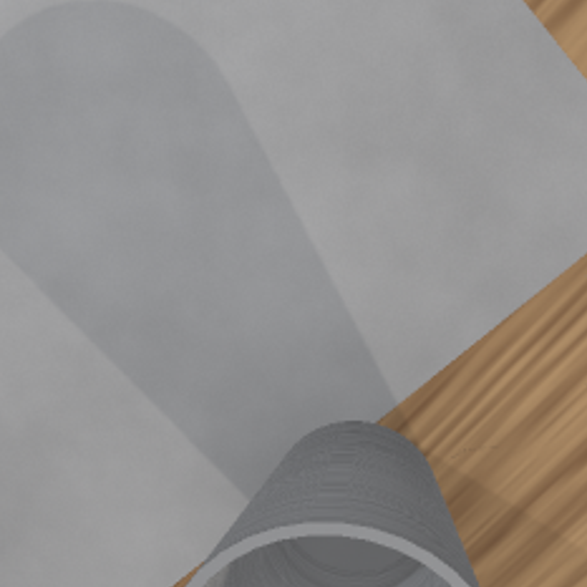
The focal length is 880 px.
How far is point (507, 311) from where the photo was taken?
0.276 m

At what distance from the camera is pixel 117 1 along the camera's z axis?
27.3 centimetres

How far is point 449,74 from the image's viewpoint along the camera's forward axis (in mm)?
265

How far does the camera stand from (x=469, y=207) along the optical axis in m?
0.271

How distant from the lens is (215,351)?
0.952 ft

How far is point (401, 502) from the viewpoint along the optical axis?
211mm

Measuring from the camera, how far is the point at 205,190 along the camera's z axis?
0.921ft
